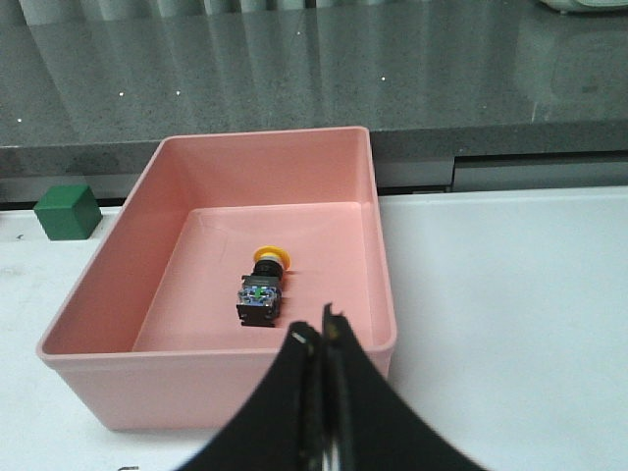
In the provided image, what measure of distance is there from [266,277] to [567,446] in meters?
0.276

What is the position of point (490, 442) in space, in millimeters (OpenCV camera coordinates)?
(131, 159, 355)

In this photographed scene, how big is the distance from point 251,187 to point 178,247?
11.4 centimetres

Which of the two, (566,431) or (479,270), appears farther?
(479,270)

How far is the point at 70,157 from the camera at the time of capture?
59.9 centimetres

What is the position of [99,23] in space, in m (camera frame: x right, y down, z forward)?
(-0.458, -0.436, 1.058)

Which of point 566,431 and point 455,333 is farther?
point 455,333

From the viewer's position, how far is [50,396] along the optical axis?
0.414 m

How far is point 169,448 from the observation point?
1.211 feet

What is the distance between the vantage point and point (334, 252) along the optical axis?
1.743ft

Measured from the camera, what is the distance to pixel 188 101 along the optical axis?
670 mm

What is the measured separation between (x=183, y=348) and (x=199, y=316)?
0.126ft

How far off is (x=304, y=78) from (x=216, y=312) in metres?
0.397

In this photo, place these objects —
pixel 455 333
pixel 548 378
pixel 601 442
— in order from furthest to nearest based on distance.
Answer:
1. pixel 455 333
2. pixel 548 378
3. pixel 601 442

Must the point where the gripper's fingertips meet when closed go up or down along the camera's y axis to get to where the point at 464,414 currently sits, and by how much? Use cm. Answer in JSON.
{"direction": "down", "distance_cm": 11.4}

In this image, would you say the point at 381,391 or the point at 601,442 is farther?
the point at 601,442

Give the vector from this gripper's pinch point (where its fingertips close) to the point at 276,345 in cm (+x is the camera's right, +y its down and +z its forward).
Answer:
(-3.4, 7.8, 32.0)

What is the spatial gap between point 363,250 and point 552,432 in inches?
9.56

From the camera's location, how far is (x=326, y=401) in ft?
0.312

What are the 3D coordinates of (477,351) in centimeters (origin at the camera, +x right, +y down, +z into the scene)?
(14.3, 11.0, 41.8)

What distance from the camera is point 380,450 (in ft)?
0.213

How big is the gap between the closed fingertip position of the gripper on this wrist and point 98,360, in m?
0.250

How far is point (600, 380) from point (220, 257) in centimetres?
37.4

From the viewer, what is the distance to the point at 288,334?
10.6 cm

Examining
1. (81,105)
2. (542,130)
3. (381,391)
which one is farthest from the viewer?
(81,105)

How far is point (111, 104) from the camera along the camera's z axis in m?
0.678

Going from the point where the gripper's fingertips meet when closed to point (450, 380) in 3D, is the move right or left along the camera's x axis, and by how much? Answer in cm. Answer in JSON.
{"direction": "right", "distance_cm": 11.2}
